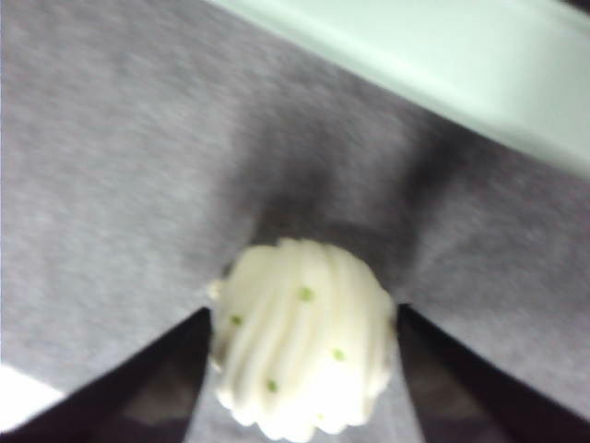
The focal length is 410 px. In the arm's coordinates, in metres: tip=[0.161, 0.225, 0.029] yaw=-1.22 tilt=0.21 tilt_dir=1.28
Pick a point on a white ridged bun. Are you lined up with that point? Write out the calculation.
White ridged bun: at (303, 349)
Where the gripper would land: (305, 320)
Gap right in the image ≈ 0.004 m
Gap up in the image ≈ 0.005 m, after correcting for the viewing angle (in raw pixels, the point is below the landing spot)
Image right, in the arm's axes = (cos(yaw), sin(yaw)) = (cos(-1.22), sin(-1.22)) = (0.344, -0.939)
Image up, in the arm's axes = (-sin(yaw), cos(yaw)) = (0.939, 0.344)
Move = gap right × image right + gap up × image up = 0.004 × (0.344, -0.939) + 0.005 × (0.939, 0.344) = (0.006, -0.002) m
New position = tip + move = (0.161, 0.225) + (0.006, -0.002) = (0.167, 0.223) m
Distance to move = √(0.006² + (-0.002)²) = 0.006 m
Lined up (within 0.02 m)? 0.006 < 0.02, so yes
